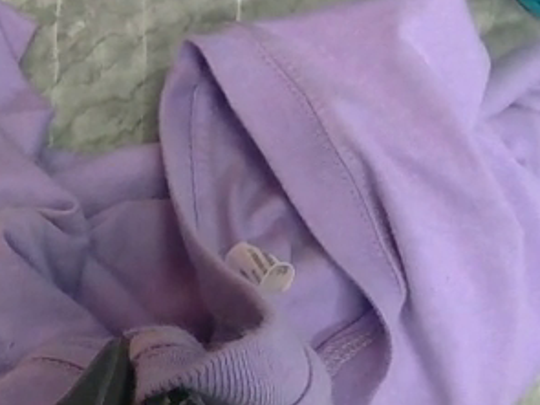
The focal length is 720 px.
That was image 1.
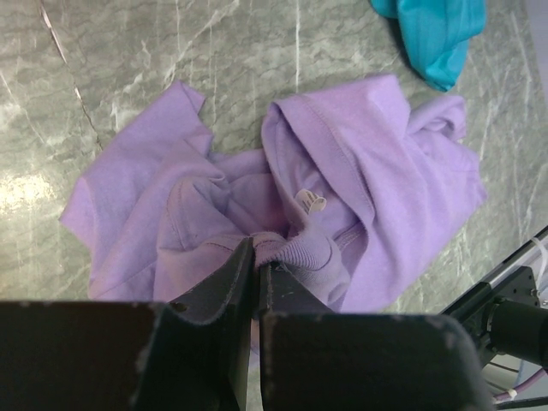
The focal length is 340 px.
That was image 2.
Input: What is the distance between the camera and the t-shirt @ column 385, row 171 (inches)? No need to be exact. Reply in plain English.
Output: Roughly 10 inches.
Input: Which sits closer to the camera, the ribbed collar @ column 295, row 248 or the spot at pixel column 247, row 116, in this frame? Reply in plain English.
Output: The closer one is the ribbed collar @ column 295, row 248.
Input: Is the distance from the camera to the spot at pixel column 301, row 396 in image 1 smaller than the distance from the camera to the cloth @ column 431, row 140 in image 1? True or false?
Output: True
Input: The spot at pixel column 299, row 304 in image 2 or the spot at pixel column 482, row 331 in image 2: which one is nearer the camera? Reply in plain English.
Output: The spot at pixel column 299, row 304 in image 2, I think.
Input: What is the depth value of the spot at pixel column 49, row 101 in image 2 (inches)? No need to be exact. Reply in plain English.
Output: Looks like 8 inches.
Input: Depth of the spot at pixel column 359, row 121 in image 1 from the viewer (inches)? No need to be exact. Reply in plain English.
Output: It's about 10 inches away.
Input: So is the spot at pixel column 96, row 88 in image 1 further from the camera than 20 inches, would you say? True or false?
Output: False
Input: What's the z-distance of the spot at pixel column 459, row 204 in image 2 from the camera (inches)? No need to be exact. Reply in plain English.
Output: Roughly 13 inches from the viewpoint.
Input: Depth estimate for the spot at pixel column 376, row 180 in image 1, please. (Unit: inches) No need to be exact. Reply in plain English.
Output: Roughly 10 inches.
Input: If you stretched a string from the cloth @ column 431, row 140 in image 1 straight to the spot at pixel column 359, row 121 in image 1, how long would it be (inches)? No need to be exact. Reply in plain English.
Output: Estimated: 1 inch.
